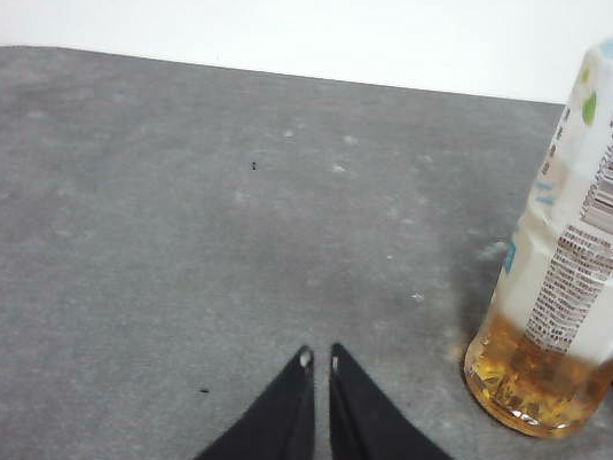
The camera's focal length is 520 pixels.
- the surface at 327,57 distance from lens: 682 mm
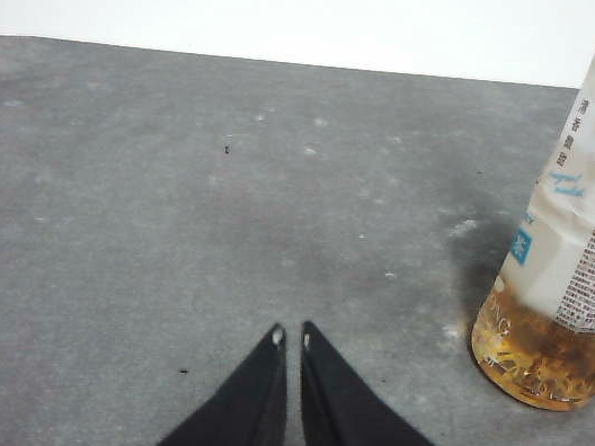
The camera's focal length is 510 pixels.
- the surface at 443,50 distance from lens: 697 mm
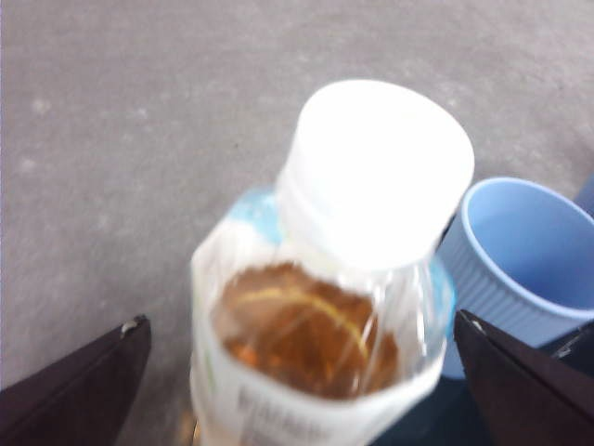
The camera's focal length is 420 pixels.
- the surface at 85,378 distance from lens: 92 mm
